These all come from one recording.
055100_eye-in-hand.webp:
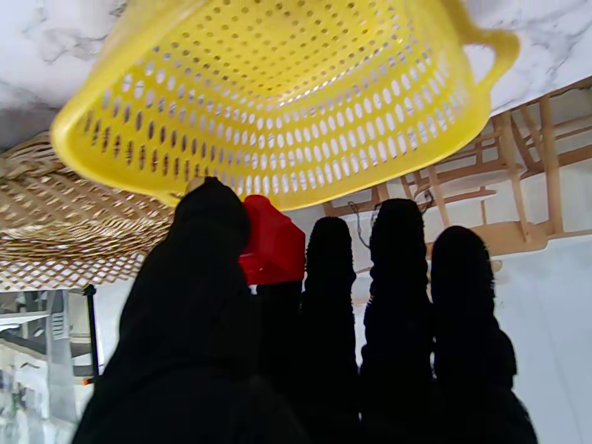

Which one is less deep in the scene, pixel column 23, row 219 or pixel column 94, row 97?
Pixel column 94, row 97

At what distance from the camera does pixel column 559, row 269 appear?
About 51.1 cm

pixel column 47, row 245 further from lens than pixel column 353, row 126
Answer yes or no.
Yes

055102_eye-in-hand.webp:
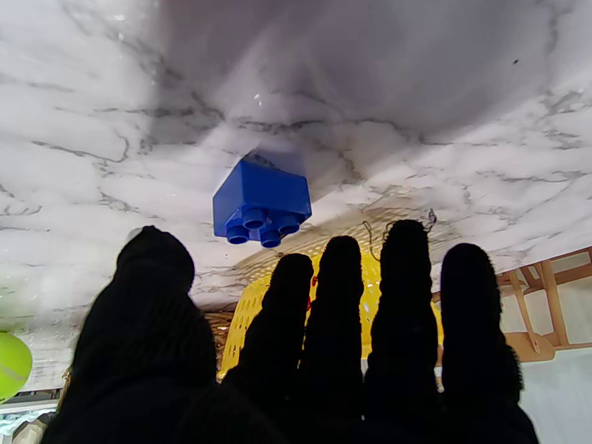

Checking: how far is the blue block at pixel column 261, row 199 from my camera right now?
About 13.1 cm

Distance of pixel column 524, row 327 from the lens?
About 60.1 cm

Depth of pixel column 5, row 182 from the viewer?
About 13.1 cm

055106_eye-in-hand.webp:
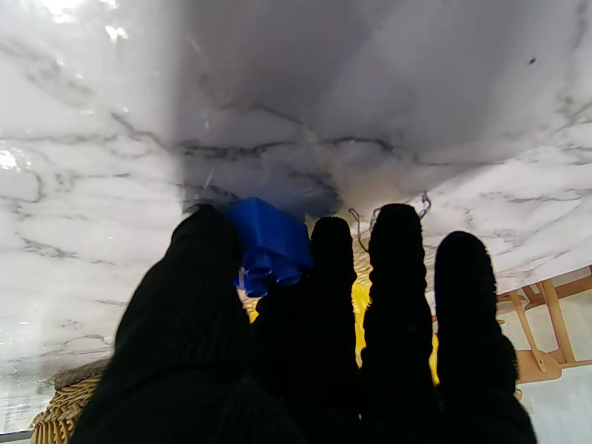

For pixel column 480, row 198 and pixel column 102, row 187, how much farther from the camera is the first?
About 4.6 cm

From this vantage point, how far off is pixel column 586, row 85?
About 9.2 cm

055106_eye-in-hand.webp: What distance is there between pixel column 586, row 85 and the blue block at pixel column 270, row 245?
About 10.4 cm

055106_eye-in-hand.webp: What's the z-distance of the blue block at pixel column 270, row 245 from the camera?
About 10.7 cm

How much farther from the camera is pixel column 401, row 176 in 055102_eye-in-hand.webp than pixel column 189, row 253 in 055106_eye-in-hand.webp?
8.0 cm

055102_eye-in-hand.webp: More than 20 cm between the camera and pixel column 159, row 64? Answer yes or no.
No

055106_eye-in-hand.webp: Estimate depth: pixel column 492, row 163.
About 12.1 cm

